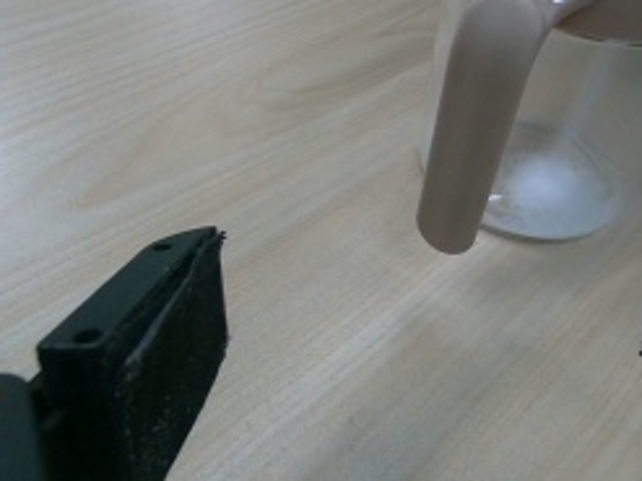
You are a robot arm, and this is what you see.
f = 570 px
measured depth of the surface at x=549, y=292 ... 6.8 inches.
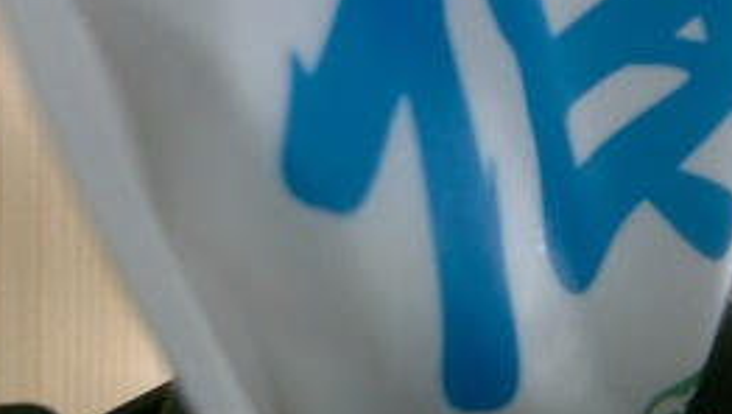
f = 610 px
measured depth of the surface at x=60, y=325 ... 9.0 inches.
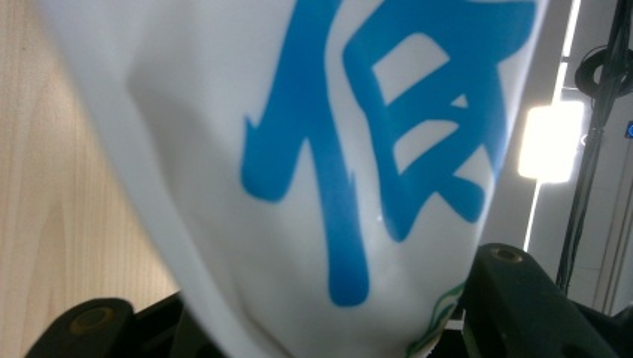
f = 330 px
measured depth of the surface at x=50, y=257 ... 6.3 inches.
